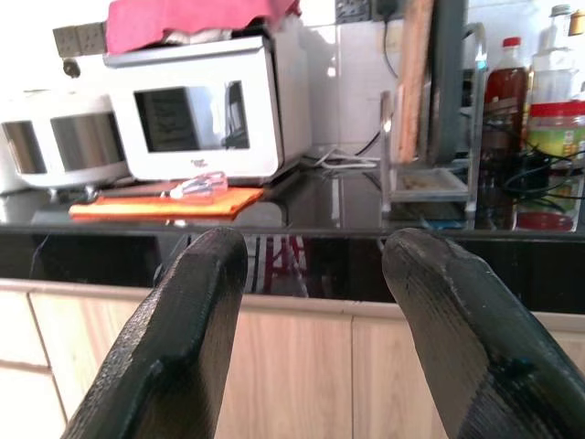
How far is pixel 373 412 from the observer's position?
0.519 meters

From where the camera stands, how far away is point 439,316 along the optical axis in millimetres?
72

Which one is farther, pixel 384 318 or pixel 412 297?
pixel 384 318

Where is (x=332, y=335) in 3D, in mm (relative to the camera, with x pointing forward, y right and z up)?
(488, 51, -157)

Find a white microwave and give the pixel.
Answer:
[202,113]

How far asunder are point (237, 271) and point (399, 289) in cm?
4.2

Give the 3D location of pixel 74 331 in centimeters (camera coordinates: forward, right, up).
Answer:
(61.9, -37.2, -19.4)

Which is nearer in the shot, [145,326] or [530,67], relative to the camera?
[145,326]

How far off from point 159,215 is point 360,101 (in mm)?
585

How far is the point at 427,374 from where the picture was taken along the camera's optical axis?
0.080 meters

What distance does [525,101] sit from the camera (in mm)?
686

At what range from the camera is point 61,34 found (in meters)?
0.786

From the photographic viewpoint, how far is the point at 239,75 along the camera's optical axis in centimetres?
60.0

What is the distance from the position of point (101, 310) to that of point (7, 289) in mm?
182

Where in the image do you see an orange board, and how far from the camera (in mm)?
[164, 204], 588 mm

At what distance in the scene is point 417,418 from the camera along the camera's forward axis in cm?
50.6

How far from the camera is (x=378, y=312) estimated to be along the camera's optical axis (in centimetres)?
46.0

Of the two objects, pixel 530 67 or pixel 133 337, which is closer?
pixel 133 337

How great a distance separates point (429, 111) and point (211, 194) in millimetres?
374
